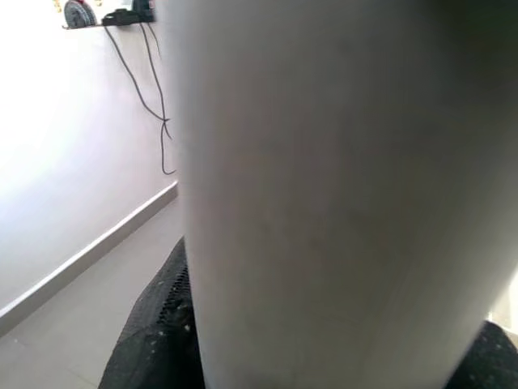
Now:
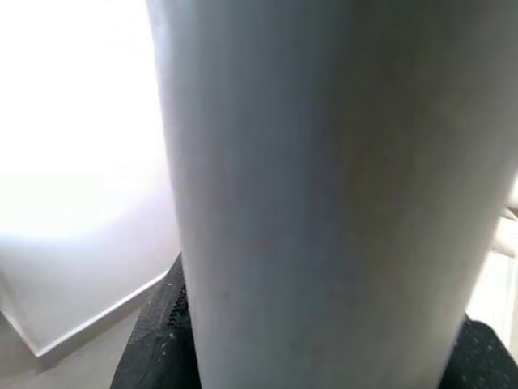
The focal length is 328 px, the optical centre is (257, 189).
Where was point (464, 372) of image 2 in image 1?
on the gripper
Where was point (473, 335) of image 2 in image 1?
on the gripper
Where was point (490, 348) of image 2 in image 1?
on the gripper
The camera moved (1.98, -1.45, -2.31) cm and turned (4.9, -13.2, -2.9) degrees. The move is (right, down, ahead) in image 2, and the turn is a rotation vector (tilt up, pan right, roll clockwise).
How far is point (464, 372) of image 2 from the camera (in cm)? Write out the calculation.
Same point in image 1: it moves with the camera, so can't triangulate
Depth by eye ~ 6.3 cm
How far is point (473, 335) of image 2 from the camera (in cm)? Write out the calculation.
Same point in image 1: it moves with the camera, so can't triangulate
Depth by eye ~ 6.8 cm
